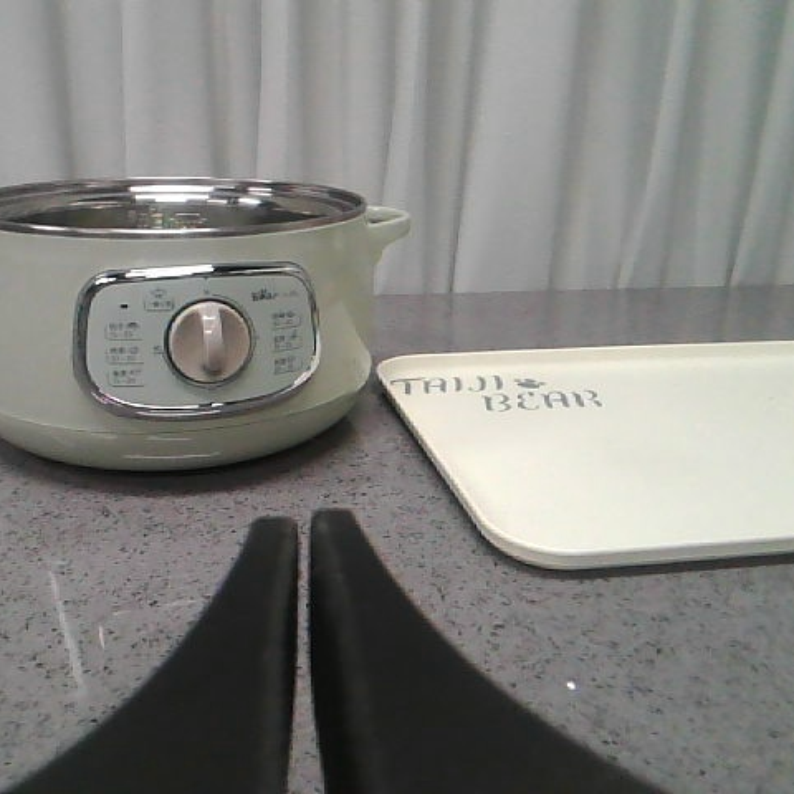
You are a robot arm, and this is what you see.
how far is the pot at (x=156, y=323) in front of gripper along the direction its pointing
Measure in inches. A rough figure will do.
10 inches
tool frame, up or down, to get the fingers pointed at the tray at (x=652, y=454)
down
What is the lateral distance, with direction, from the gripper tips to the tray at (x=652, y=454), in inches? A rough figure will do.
right: 8 inches
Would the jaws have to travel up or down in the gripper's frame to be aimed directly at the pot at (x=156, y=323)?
down
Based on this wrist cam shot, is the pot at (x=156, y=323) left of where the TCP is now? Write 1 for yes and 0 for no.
1
